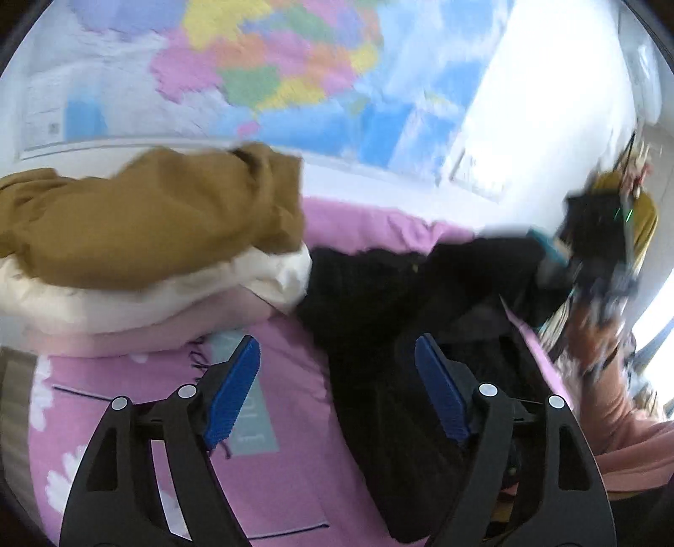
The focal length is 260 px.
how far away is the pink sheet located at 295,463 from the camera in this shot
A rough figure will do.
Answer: about 20 cm
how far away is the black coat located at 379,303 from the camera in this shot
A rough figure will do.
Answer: about 33 cm
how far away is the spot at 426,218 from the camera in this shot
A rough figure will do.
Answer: about 62 cm
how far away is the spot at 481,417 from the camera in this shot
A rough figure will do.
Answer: about 6 cm
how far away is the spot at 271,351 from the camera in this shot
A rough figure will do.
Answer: about 29 cm
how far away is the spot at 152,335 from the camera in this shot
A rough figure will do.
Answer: about 22 cm
